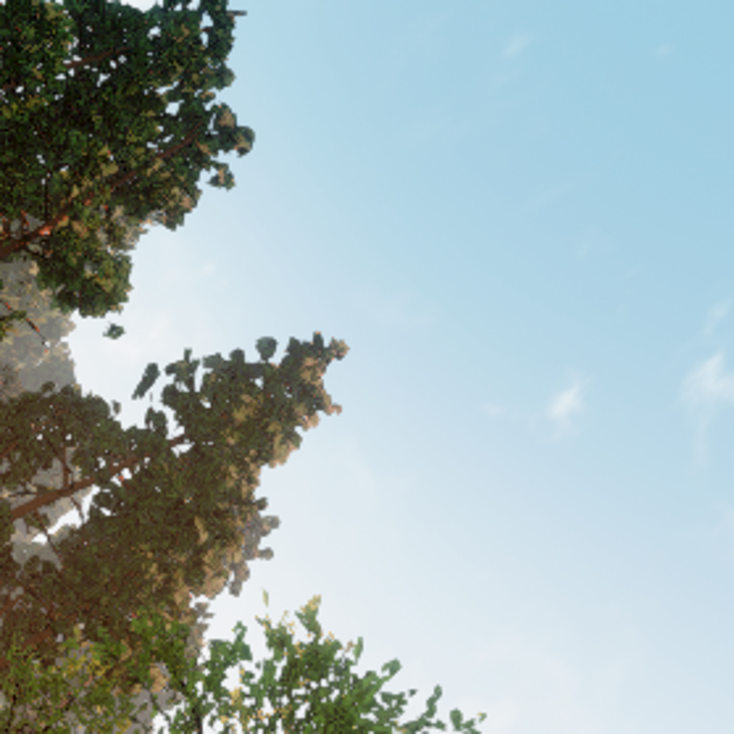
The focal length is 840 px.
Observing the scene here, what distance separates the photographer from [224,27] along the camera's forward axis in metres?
41.5

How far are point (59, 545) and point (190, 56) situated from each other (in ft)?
111

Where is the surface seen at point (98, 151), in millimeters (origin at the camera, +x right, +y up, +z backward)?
(-12768, 10214, -37308)

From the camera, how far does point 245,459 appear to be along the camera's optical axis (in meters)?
55.3

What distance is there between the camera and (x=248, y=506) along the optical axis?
5509 cm

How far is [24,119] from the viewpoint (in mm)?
35940

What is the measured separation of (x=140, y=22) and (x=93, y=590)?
104 feet

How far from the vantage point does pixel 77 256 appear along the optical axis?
132 ft

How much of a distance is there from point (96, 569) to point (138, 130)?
24.5 metres

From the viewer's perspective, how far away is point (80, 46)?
3919cm

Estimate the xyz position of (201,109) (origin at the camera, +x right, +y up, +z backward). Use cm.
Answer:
(-992, 1514, -4722)

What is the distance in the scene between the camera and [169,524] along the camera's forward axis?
50578 mm

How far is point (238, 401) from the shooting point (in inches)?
2204

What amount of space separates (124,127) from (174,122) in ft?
24.3

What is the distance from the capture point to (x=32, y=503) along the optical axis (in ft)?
170

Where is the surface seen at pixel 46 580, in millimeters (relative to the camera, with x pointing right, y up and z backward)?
(-18866, -12280, -47000)
